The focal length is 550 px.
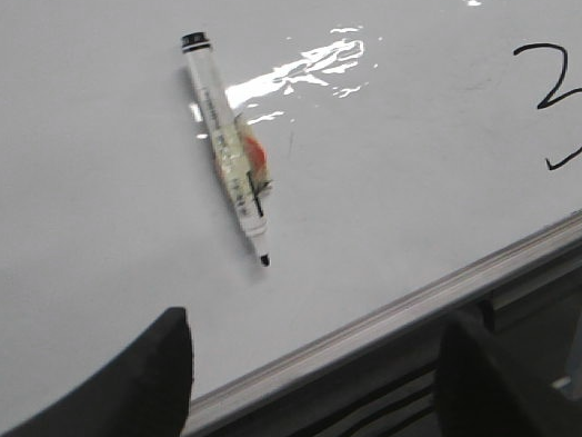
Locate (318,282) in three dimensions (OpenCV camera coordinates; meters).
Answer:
(0.017, 0.041, 0.350)

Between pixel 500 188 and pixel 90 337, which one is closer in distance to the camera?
pixel 90 337

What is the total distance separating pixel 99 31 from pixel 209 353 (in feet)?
0.640

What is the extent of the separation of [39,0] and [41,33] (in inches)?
0.66

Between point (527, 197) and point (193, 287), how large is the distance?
0.231 metres

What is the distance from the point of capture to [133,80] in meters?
0.305

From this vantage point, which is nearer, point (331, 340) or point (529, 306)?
point (331, 340)

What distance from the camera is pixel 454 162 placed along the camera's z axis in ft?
1.172

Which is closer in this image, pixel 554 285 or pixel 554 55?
pixel 554 55

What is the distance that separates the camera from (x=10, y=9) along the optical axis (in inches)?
11.30

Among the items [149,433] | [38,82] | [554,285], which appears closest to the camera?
[149,433]

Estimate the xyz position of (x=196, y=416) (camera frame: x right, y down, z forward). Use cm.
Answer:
(-5.8, 12.1, 34.8)

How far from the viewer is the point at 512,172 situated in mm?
368

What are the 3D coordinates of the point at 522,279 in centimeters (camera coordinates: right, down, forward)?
(20.4, 5.4, 47.9)

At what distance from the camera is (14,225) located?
0.306 m

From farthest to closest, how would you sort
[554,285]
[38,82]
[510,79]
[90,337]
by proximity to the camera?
[554,285], [510,79], [90,337], [38,82]

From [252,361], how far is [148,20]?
21.1 cm

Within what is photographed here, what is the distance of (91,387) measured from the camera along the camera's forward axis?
83 millimetres

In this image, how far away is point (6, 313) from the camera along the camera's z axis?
1.026 feet

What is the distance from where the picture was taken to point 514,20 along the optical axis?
34.9 cm

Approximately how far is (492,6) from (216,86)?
0.622ft

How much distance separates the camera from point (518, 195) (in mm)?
372

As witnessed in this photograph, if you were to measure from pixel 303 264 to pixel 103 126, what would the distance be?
0.142 metres
